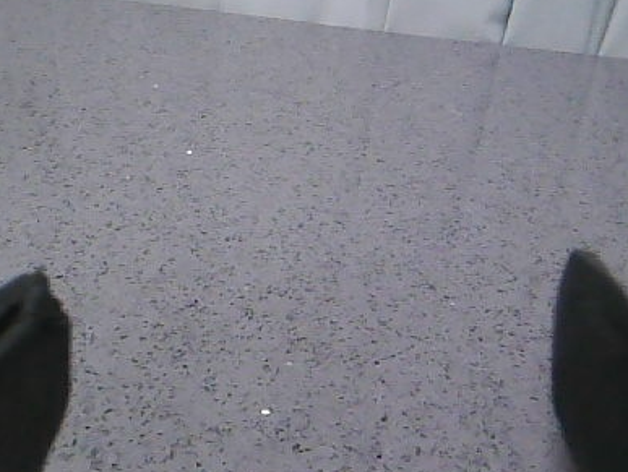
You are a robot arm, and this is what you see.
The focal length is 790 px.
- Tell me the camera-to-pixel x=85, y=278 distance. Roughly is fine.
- About 403 millimeters.
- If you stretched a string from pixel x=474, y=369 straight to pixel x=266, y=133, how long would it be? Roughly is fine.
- About 243 millimeters.
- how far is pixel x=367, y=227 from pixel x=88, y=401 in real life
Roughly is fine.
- About 191 millimeters.
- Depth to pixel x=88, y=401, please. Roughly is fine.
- About 338 millimeters.
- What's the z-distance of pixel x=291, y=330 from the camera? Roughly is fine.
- About 386 millimeters.
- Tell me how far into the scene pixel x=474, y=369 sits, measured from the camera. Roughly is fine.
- About 376 millimeters.
